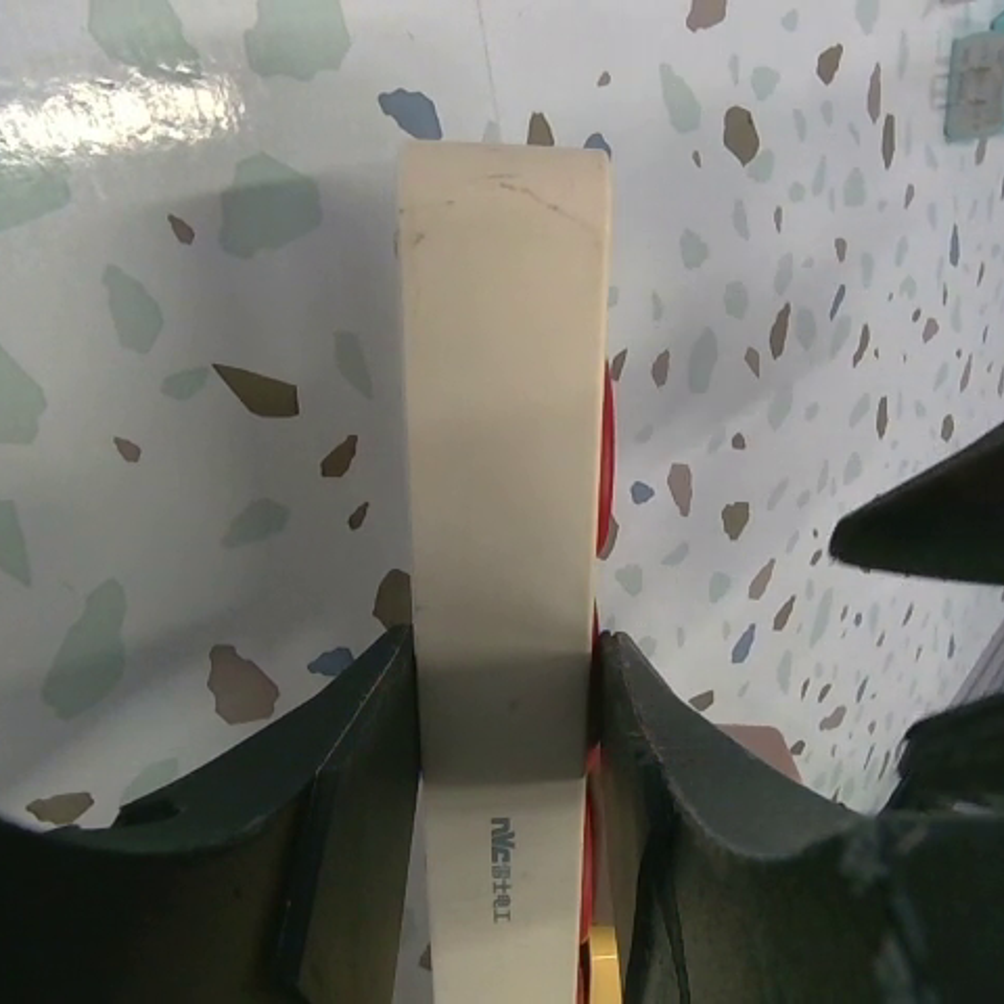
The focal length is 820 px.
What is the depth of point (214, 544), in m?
0.152
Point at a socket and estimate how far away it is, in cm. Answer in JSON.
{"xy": [503, 419], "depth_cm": 11.4}
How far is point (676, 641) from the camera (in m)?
0.283
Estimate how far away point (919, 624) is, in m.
0.486
